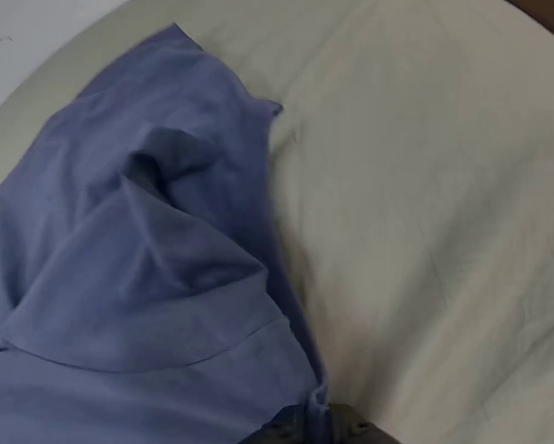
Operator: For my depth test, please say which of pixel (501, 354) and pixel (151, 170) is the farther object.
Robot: pixel (151, 170)
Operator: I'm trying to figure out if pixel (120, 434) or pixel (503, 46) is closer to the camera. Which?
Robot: pixel (120, 434)
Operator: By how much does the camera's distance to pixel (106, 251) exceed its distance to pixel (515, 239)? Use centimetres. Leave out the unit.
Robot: 6.6
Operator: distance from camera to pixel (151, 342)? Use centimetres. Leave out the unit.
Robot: 15.3
